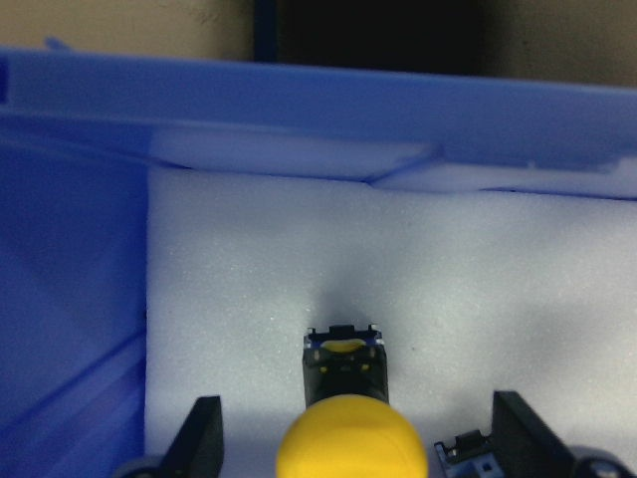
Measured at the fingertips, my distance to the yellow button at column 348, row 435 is 3.1 cm.
